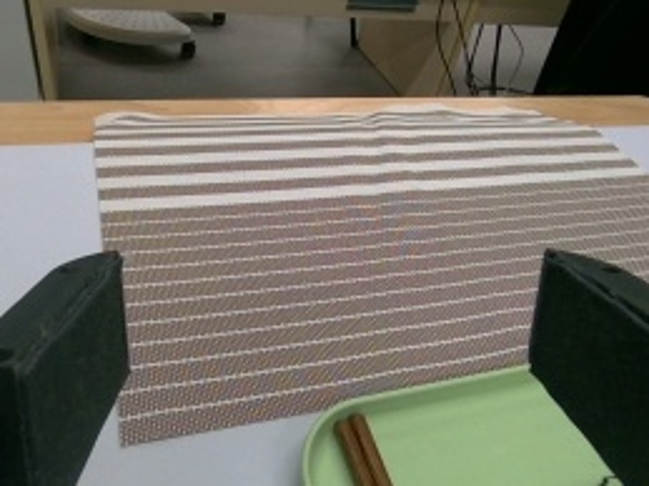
Compared with the surface at (68, 68), is the surface at (18, 194) closer to the camera?
yes

is the surface at (281, 51) behind the surface at (602, 201) depth-wise
yes

How far into the scene is the surface at (357, 204), counting from the camera?
roughly 374 mm

Please tell me the depth of the surface at (164, 103) as seen from the camera.
roughly 464 mm

What is the distance between the camera and the surface at (184, 274)?
roughly 294 mm

